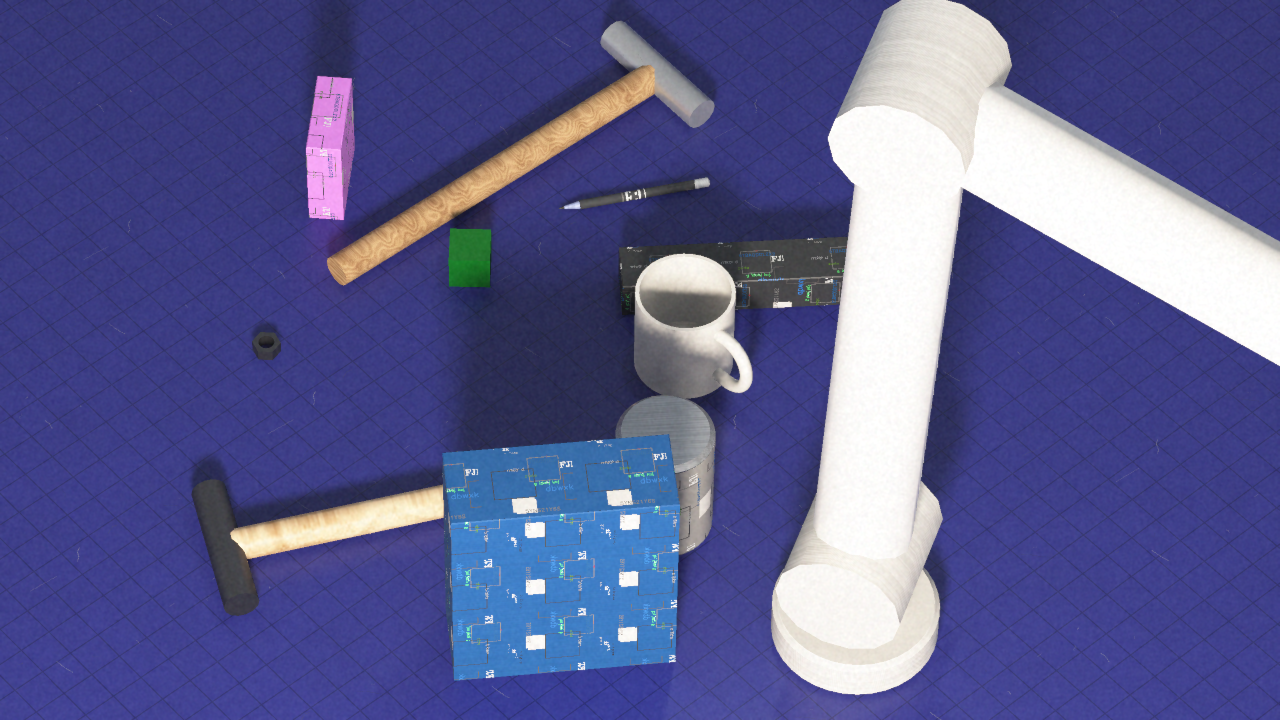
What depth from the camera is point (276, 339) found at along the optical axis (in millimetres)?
4446

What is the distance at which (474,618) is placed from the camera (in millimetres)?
4200

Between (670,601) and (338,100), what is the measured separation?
0.54 m

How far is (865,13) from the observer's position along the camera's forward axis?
15.354ft

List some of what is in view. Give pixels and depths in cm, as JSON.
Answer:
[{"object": "pen", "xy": [638, 194], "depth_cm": 454.7}]

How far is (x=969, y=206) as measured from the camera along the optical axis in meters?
4.55

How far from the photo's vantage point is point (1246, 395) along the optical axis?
4436 millimetres

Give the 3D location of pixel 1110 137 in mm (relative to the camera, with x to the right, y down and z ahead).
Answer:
(374, -177, 4600)

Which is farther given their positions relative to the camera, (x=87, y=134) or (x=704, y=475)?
(x=87, y=134)

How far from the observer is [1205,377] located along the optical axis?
4.45 m

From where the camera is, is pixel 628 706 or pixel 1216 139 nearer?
pixel 628 706

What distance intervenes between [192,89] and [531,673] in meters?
0.64

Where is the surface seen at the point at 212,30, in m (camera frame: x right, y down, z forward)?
(-0.345, -0.266, 4.659)

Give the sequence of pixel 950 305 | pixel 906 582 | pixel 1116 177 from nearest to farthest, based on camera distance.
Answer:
pixel 1116 177 < pixel 906 582 < pixel 950 305

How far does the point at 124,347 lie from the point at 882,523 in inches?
26.24

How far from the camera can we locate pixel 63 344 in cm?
445.3

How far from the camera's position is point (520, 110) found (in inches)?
181.48

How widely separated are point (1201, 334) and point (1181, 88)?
25.4 cm
